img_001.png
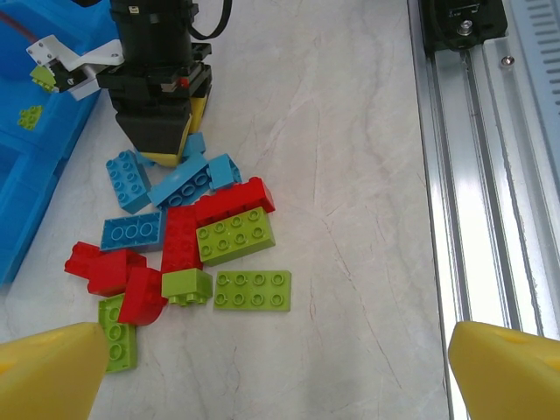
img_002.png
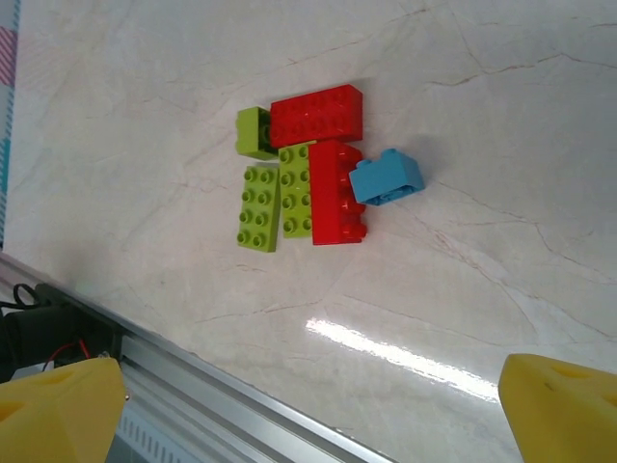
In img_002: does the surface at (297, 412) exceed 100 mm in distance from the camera Yes.
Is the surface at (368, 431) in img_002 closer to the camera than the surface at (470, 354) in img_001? No.
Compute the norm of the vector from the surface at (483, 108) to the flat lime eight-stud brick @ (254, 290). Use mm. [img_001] Roughly 252 mm.
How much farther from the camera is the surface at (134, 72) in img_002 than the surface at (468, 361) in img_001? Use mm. 312 mm.
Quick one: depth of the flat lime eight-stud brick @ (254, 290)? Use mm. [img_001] Roughly 280 mm.
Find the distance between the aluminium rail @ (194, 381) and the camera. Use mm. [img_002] Roughly 343 mm.
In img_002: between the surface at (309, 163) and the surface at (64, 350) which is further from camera The surface at (64, 350).
